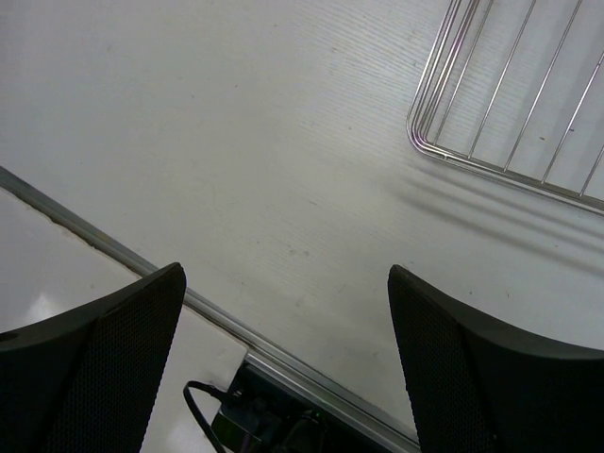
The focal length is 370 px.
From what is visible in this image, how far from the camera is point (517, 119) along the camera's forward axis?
0.317 metres

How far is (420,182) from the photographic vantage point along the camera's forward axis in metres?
0.345

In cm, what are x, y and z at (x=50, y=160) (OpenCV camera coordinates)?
(-32.2, -9.1, 46.8)

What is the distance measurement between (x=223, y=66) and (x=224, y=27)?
39 mm

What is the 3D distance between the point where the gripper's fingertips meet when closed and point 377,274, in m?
0.232

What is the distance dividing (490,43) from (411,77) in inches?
2.71

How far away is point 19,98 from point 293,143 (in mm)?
378

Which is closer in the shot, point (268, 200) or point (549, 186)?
point (549, 186)

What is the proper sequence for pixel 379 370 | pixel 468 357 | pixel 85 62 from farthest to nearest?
1. pixel 85 62
2. pixel 379 370
3. pixel 468 357

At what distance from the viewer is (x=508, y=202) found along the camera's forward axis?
326 millimetres

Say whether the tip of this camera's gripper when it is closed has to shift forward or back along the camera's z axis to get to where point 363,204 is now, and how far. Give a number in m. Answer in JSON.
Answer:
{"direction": "forward", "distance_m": 0.213}

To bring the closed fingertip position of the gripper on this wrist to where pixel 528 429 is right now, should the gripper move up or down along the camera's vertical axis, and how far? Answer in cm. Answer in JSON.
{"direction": "down", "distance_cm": 1.7}

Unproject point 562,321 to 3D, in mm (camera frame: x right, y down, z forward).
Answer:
(231, 79, 324)

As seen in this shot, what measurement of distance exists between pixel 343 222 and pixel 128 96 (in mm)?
288

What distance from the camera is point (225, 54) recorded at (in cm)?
38.6

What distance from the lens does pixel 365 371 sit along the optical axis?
380 mm

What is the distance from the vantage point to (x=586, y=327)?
31.9 cm

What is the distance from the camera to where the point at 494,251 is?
0.334 metres

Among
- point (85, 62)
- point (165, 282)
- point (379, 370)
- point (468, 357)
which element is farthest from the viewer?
point (85, 62)

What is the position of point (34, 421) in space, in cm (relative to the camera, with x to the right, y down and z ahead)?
(-4.9, 3.5, 6.7)

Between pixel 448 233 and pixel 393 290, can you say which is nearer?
pixel 393 290

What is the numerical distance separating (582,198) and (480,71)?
13.9 cm

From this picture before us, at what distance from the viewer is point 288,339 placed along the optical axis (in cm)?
40.1

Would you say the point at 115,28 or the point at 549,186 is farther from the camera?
the point at 115,28

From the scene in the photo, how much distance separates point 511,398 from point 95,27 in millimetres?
531

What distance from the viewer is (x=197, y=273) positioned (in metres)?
0.424

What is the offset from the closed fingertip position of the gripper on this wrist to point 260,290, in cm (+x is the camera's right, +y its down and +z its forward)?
(-3.9, 4.7, 25.4)
